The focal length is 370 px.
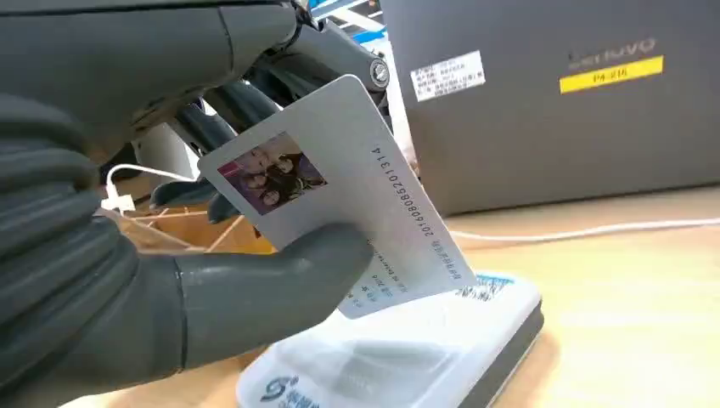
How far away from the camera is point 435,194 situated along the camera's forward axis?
1.329 feet

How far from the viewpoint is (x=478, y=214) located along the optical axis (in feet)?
1.313

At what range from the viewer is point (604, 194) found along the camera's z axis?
345 mm
